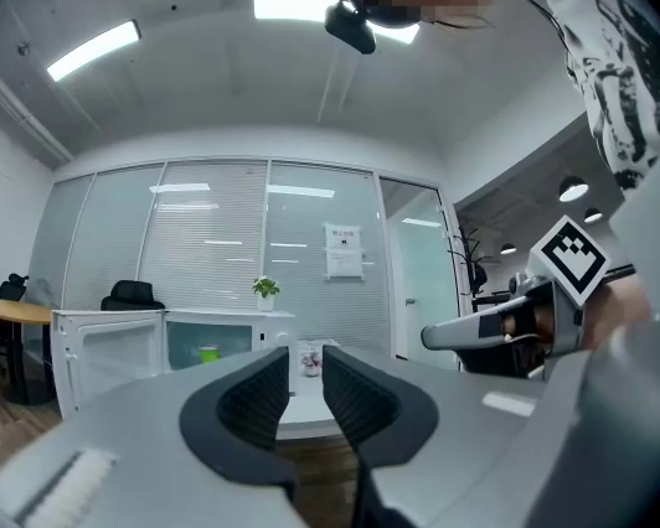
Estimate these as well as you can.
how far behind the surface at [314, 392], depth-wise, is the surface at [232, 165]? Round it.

It's 1.0 m deeper.

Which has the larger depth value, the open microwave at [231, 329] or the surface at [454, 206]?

The surface at [454, 206] is further away.

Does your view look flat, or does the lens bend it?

It has wide-angle, fisheye-like distortion.

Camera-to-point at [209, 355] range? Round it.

Estimated at 0.5 m.

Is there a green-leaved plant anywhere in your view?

Yes, a small potted one.

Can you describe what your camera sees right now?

My dark gripper jaws point toward a white, microwave-like appliance with its door open and a small green item inside. Behind it is a wall of glass panels with blinds, and a person's arm and a device carrying a black-and-white square marker are on the right. There are also black chairs and part of a wooden table on the left.

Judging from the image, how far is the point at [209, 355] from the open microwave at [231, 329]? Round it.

It comes to 0.1 m.

